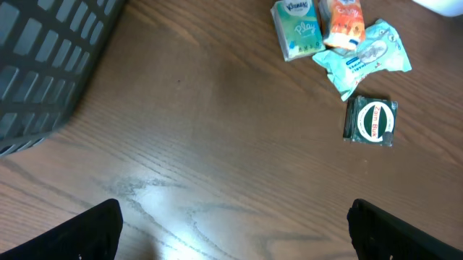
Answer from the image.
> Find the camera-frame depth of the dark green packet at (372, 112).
about 12.7 inches
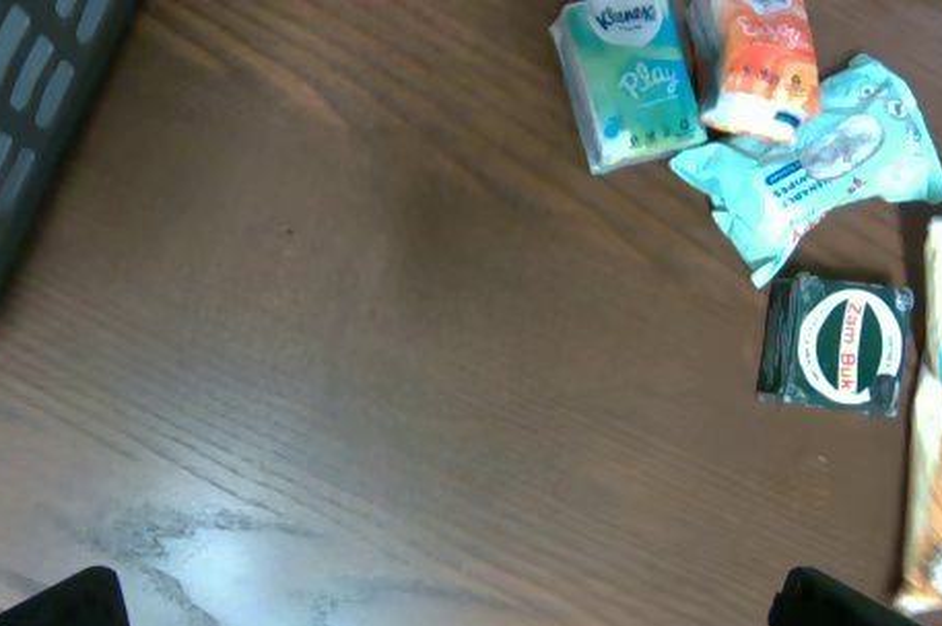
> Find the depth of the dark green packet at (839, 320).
about 12.7 inches
